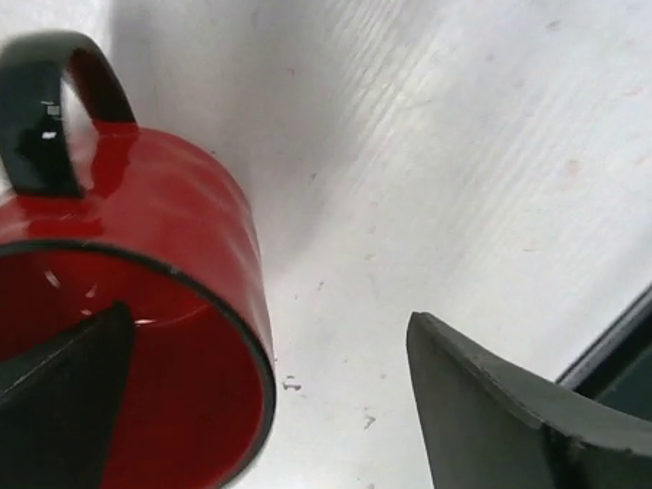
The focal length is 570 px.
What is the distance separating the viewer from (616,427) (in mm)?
78

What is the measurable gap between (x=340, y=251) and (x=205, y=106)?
73mm

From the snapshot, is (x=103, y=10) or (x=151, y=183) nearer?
(x=151, y=183)

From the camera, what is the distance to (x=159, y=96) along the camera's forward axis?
0.179 meters

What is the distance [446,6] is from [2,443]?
0.540ft

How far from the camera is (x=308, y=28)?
175 millimetres

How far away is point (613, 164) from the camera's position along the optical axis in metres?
0.212

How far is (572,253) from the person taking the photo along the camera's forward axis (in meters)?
0.230

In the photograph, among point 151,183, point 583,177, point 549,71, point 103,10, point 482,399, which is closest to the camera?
point 482,399

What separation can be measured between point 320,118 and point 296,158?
0.016 metres

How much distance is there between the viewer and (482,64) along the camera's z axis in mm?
188

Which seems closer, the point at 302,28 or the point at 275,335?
the point at 302,28

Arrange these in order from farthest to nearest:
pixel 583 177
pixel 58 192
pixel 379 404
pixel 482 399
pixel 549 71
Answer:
pixel 379 404 > pixel 583 177 > pixel 549 71 > pixel 58 192 > pixel 482 399

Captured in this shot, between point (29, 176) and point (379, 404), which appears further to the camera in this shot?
point (379, 404)

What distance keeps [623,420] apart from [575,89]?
5.65 inches

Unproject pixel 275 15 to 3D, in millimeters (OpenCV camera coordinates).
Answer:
(-15, -69, 172)

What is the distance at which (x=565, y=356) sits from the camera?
25.7 centimetres

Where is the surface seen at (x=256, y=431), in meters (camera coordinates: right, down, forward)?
(-0.019, 0.050, 0.150)

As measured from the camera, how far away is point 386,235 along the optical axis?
215 millimetres

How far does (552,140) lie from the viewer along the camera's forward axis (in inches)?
8.05

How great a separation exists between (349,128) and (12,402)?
138 mm

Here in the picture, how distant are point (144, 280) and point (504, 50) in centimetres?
14.4

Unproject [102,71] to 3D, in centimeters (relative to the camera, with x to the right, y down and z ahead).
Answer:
(-5.8, -4.5, 14.4)
